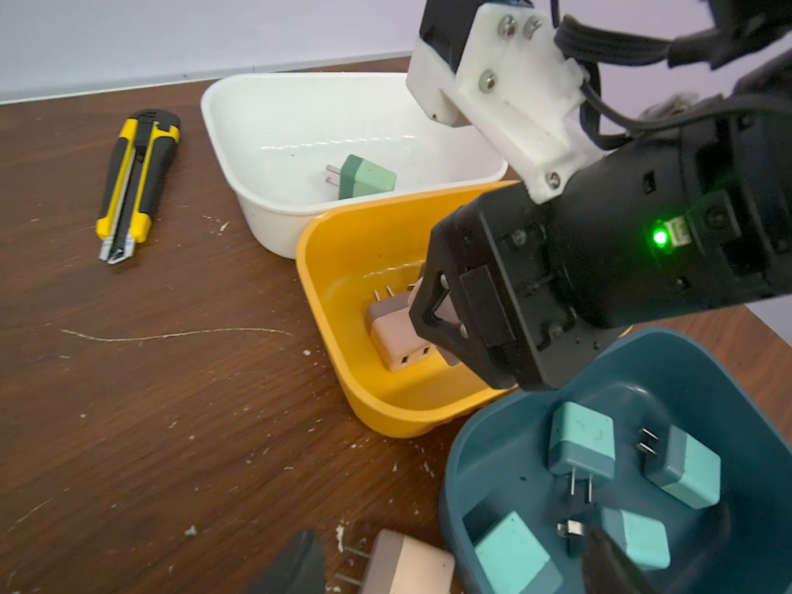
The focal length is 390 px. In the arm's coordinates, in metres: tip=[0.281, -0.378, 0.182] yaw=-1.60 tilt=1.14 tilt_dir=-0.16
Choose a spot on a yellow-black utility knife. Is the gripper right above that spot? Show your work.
Yellow-black utility knife: pixel (147, 141)
Where the gripper would land: (375, 588)
Offset right in the image ≈ -0.226 m
Offset up in the image ≈ 0.296 m
Image right, in the arm's axes = (cos(yaw), sin(yaw)) = (cos(-1.60), sin(-1.60)) = (-0.029, -1.000)
Image up, in the arm's axes = (-sin(yaw), cos(yaw)) = (1.000, -0.029)
Move = offset right × image right + offset up × image up = -0.226 × (-0.029, -1.000) + 0.296 × (1.000, -0.029) = (0.303, 0.217) m
Goal = tip + move = (0.281, -0.378) + (0.303, 0.217) = (0.584, -0.161) m
Distance to move = √(0.303² + 0.217²) = 0.373 m
Lined up (within 0.02 m)? 0.373 ≥ 0.02, so no
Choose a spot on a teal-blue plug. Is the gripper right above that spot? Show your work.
Teal-blue plug: pixel (583, 434)
Where the gripper would land: (375, 588)
Offset right in the image ≈ 0.136 m
Offset up in the image ≈ 0.087 m
Image right, in the arm's axes = (cos(yaw), sin(yaw)) = (cos(-1.60), sin(-1.60)) = (-0.029, -1.000)
Image up, in the arm's axes = (-sin(yaw), cos(yaw)) = (1.000, -0.029)
Move = offset right × image right + offset up × image up = 0.136 × (-0.029, -1.000) + 0.087 × (1.000, -0.029) = (0.083, -0.139) m
Goal = tip + move = (0.281, -0.378) + (0.083, -0.139) = (0.364, -0.517) m
Distance to move = √(0.083² + (-0.139)²) = 0.162 m
Lined up (within 0.02 m)? 0.162 ≥ 0.02, so no
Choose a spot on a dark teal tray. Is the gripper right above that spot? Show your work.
Dark teal tray: pixel (748, 548)
Where the gripper would land: (375, 588)
Offset right in the image ≈ 0.254 m
Offset up in the image ≈ 0.025 m
Image right, in the arm's axes = (cos(yaw), sin(yaw)) = (cos(-1.60), sin(-1.60)) = (-0.029, -1.000)
Image up, in the arm's axes = (-sin(yaw), cos(yaw)) = (1.000, -0.029)
Move = offset right × image right + offset up × image up = 0.254 × (-0.029, -1.000) + 0.025 × (1.000, -0.029) = (0.018, -0.255) m
Goal = tip + move = (0.281, -0.378) + (0.018, -0.255) = (0.299, -0.633) m
Distance to move = √(0.018² + (-0.255)²) = 0.256 m
Lined up (within 0.02 m)? 0.256 ≥ 0.02, so no
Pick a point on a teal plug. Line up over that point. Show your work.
Teal plug: pixel (679, 466)
Where the gripper would land: (375, 588)
Offset right in the image ≈ 0.210 m
Offset up in the image ≈ 0.072 m
Image right, in the arm's axes = (cos(yaw), sin(yaw)) = (cos(-1.60), sin(-1.60)) = (-0.029, -1.000)
Image up, in the arm's axes = (-sin(yaw), cos(yaw)) = (1.000, -0.029)
Move = offset right × image right + offset up × image up = 0.210 × (-0.029, -1.000) + 0.072 × (1.000, -0.029) = (0.066, -0.212) m
Goal = tip + move = (0.281, -0.378) + (0.066, -0.212) = (0.347, -0.590) m
Distance to move = √(0.066² + (-0.212)²) = 0.222 m
Already lined up (within 0.02 m)? 0.222 ≥ 0.02, so no
